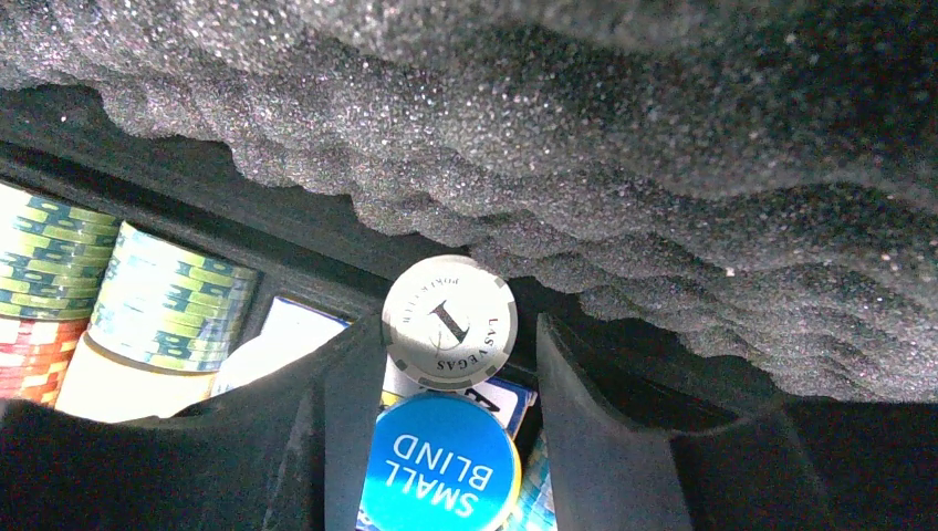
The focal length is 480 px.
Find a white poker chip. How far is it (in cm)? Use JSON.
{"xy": [450, 310], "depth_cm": 13.8}
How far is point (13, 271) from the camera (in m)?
0.128
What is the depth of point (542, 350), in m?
0.121
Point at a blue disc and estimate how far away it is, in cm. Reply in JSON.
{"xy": [444, 461], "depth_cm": 14.9}
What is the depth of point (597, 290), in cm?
13.4
